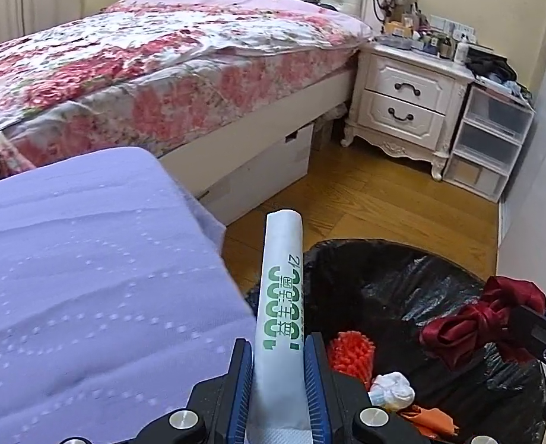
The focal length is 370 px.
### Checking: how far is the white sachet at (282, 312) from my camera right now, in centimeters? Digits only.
12.3

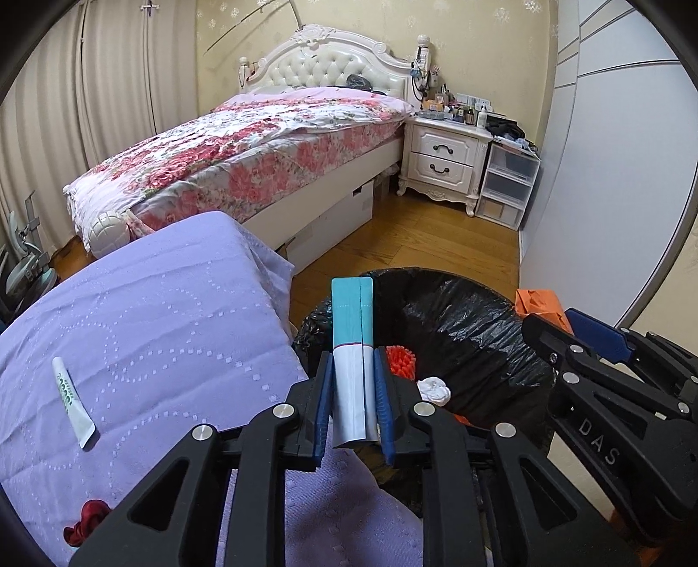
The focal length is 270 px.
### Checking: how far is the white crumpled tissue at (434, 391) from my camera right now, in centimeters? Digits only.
28.4

